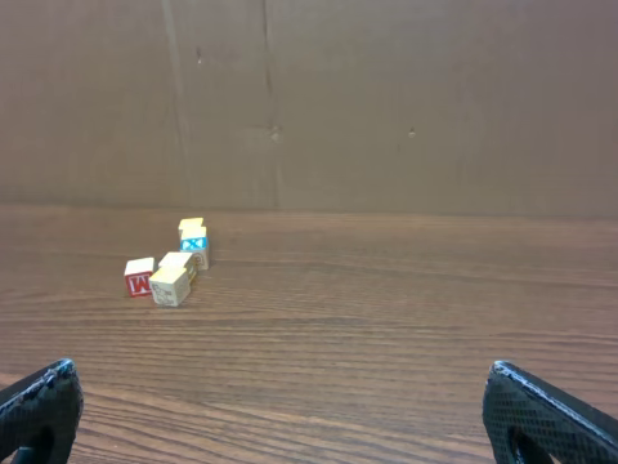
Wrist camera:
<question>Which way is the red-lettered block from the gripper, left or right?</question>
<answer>Left</answer>
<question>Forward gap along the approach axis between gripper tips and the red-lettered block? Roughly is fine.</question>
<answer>32 centimeters</answer>
